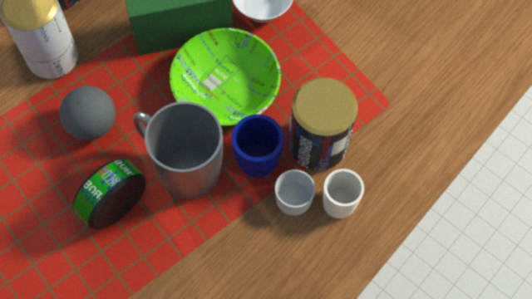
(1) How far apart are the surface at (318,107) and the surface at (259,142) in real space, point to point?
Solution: 121 mm
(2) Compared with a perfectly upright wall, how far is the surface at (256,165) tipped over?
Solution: 1°
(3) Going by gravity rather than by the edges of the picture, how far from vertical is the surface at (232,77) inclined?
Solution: 90°
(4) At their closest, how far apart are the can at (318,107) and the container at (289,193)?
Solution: 18 mm
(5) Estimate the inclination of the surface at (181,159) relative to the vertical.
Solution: 90°
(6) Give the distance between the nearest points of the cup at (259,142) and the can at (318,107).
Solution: 11 mm
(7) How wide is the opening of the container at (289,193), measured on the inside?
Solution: 44 mm
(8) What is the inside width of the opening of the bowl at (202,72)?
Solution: 133 mm
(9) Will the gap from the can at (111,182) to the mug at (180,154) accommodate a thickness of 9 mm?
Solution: Yes
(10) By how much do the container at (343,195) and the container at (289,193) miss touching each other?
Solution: 10 mm
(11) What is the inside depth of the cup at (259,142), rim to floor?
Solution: 64 mm
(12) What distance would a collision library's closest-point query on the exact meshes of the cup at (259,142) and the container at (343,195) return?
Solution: 61 mm
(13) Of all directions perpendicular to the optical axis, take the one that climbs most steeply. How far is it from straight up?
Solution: 66°
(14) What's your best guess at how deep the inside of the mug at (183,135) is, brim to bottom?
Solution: 102 mm
